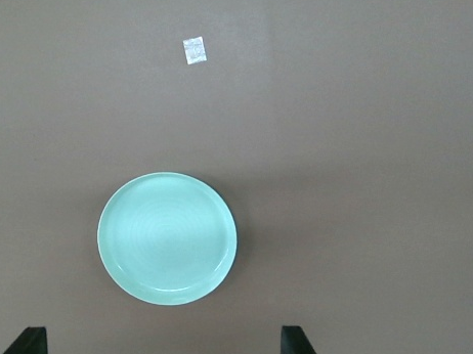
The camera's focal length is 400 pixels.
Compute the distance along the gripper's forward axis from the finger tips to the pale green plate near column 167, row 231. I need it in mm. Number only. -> 373
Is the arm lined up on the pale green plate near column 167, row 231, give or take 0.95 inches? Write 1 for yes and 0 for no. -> 0
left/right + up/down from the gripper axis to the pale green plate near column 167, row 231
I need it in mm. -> 20 to the left / 33 down
